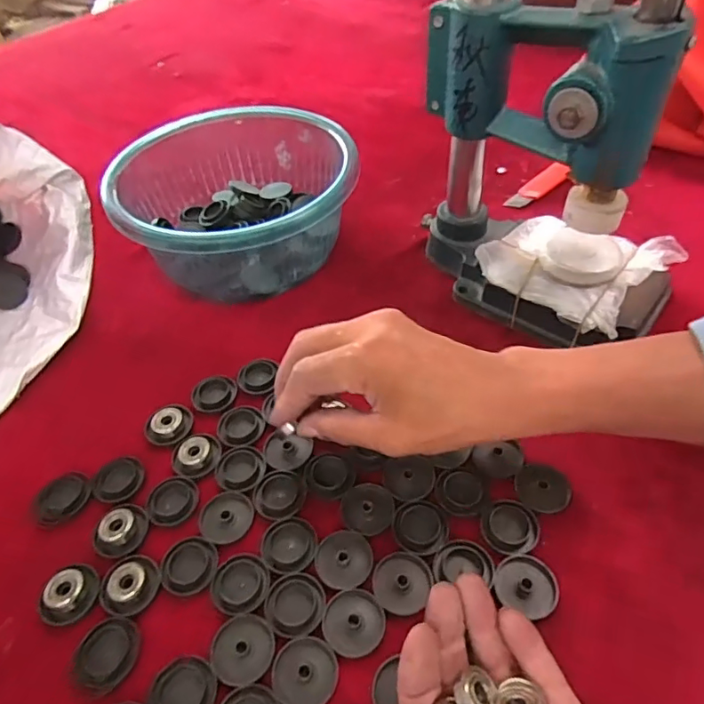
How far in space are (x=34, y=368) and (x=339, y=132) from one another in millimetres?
322

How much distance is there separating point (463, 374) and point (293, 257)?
0.256m

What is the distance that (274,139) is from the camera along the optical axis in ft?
1.742

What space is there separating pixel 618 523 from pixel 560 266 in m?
0.186

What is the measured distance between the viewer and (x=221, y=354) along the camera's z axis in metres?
0.417

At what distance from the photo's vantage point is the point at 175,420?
37.8cm

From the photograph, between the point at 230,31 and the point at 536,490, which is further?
the point at 230,31

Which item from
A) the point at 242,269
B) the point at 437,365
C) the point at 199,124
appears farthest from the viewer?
the point at 199,124

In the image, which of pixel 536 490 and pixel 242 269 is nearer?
pixel 536 490

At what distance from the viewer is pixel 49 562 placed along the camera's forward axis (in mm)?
324

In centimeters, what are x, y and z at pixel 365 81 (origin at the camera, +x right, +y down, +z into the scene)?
(2.0, -38.4, 75.2)

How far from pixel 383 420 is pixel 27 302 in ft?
1.213

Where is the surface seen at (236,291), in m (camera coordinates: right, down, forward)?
(-0.100, -0.053, 0.459)

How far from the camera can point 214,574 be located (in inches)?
12.13

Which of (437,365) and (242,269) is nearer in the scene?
(437,365)

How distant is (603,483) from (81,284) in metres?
0.430

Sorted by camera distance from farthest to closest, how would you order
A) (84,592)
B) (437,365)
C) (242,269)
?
(242,269) → (84,592) → (437,365)

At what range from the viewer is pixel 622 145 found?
323 millimetres

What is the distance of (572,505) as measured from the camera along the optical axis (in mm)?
322

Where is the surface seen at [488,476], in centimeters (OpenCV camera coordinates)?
(8.6, 7.9, 33.6)

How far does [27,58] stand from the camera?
854 millimetres

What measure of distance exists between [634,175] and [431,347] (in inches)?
7.35

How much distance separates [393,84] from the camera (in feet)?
2.461
